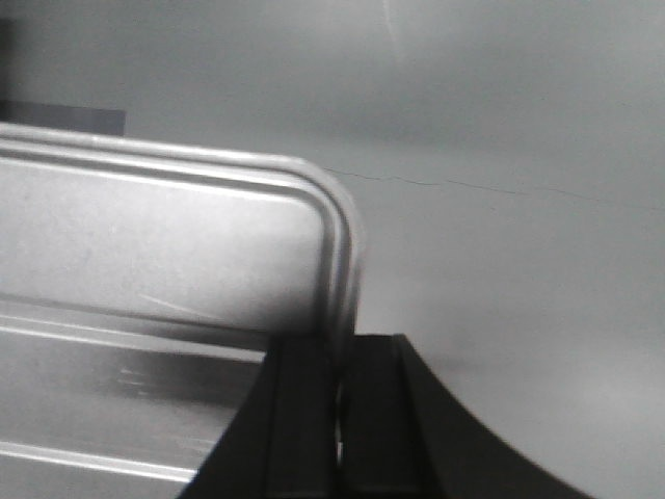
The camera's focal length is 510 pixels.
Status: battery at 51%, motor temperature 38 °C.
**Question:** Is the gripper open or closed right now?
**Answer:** The gripper looks closed, with its two dark fingers together.

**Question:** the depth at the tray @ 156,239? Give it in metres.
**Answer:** Roughly 0.128 m

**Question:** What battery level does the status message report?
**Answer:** The status message reports a battery level of 51%.

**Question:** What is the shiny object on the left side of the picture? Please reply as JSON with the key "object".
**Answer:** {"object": "silver metal tray"}

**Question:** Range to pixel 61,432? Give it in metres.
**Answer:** Roughly 0.146 m

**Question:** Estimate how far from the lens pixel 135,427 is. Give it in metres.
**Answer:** Roughly 0.142 m

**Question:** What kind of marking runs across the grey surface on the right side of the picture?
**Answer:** A thin, dark, slightly wavy line that looks like a crack runs across it.

